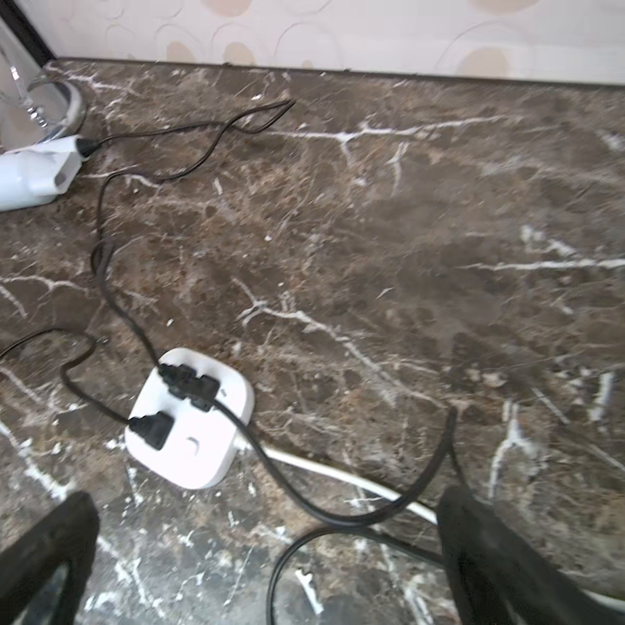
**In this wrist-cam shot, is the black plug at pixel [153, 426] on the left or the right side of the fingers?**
My answer: left.

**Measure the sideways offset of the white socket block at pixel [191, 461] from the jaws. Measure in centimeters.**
About 6.2 centimeters left, I think.

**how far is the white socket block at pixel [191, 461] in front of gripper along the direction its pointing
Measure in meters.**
Approx. 0.143 meters.

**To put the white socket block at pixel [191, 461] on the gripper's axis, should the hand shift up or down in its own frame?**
Shift down.

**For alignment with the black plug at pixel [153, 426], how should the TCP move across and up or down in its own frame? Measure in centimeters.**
It's 9.6 centimeters left and 12.5 centimeters down.

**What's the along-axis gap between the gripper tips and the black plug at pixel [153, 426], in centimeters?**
About 16.0 centimeters, forward only.

